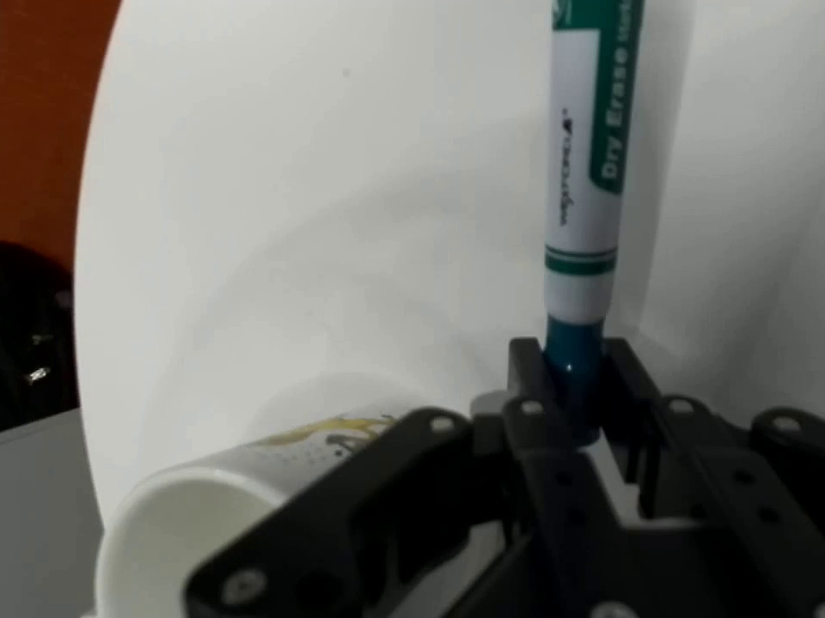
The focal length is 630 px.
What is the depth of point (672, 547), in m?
0.092
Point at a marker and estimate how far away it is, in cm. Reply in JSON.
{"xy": [595, 41], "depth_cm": 12.1}
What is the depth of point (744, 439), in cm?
12.5
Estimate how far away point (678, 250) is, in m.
0.174
